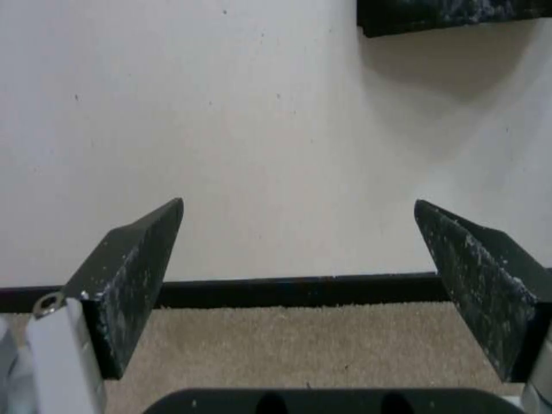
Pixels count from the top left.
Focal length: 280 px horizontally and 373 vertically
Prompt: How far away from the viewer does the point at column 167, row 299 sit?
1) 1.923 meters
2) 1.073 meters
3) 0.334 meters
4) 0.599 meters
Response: 4)

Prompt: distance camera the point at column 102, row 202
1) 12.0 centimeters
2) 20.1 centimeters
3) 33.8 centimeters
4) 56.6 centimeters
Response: 4)

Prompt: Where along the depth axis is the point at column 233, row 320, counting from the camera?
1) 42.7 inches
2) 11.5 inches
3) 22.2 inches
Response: 3)

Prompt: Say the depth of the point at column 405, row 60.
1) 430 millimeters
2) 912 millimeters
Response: 1)

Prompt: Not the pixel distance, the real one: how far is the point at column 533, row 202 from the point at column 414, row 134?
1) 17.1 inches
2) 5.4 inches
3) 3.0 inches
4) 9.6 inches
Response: 4)

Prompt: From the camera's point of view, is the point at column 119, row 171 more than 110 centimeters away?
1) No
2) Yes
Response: 1)

